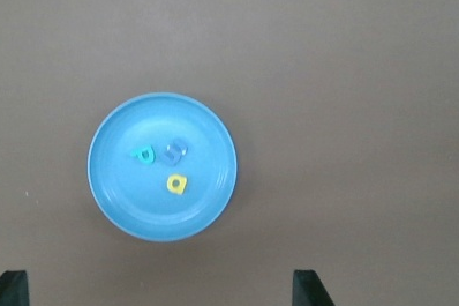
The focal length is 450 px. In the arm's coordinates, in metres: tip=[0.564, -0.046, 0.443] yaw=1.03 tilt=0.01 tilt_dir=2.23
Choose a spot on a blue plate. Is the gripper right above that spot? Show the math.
Blue plate: at (162, 164)
Spot straight below the gripper: (181, 132)
Error right in the picture ~ -0.028 m
Error up in the picture ~ -0.043 m
Picture right, in the arm's axes = (cos(yaw), sin(yaw)) = (cos(1.03), sin(1.03)) = (0.515, 0.857)
Picture up, in the arm's axes = (-sin(yaw), cos(yaw)) = (-0.857, 0.515)
Move = error right * picture right + error up * picture up = -0.028 * (0.515, 0.857) + (-0.043) * (-0.857, 0.515) = (0.022, -0.046) m
Goal = tip + move = (0.564, -0.046) + (0.022, -0.046) = (0.586, -0.092) m
Length of the move = sqrt(0.022**2 + (-0.046)**2) = 0.051 m
Lined up (within 0.02 m)? 0.051 >= 0.02, so no
